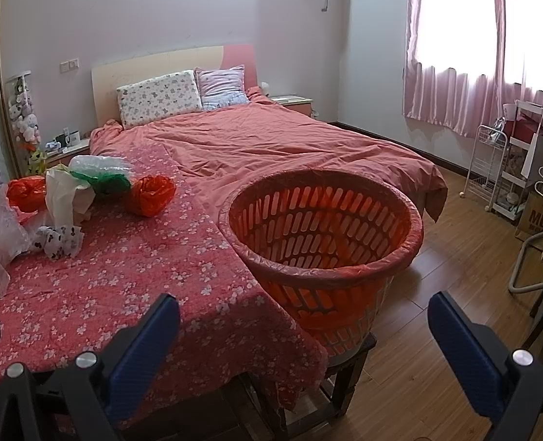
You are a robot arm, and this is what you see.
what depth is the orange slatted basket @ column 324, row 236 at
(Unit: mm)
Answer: 578 millimeters
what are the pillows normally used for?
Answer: resting your head on
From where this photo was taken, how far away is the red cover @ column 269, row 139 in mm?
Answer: 1574 millimeters
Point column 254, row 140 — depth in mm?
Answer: 1568 millimeters
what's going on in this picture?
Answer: a gripper's dark jaws are in front of a bedroom scene with a patterned red table, an orange basket, some crumpled bags and a bed behind them.
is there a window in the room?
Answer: yes, on the right
